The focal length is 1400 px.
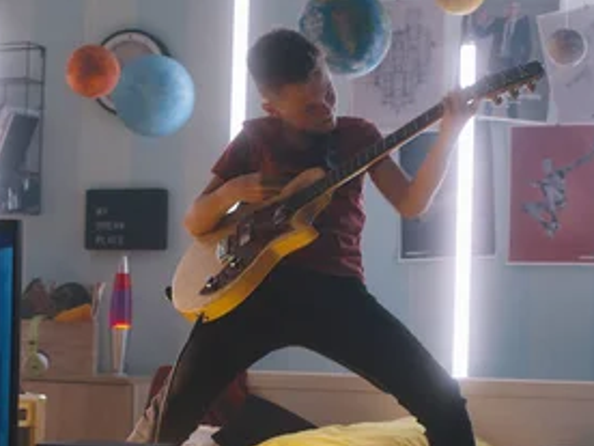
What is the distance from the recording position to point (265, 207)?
3.21 m

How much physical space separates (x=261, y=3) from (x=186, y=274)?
1.84m

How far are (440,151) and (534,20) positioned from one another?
163 cm

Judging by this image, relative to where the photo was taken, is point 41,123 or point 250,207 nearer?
point 250,207

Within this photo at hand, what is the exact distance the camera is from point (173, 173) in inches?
199

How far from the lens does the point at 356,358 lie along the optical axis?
3.09m

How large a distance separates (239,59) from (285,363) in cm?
108

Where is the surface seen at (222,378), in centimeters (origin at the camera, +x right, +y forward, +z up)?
(-17, 314, -35)

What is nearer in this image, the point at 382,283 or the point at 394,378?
the point at 394,378

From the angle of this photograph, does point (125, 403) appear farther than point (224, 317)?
Yes

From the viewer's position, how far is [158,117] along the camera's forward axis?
14.8ft

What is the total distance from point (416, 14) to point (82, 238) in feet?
4.78

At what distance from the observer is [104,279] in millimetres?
5094

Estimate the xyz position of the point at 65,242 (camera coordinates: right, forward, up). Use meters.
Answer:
(-0.85, 5.15, -0.07)

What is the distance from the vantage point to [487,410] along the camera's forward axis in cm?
414

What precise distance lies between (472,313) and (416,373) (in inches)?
66.0

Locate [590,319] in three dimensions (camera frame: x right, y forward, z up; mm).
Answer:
(938, 4563, -311)

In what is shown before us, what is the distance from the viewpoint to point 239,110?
4.95 m

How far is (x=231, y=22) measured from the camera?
5.01 meters

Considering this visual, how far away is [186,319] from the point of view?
4947 mm

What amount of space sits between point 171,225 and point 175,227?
0.07 feet
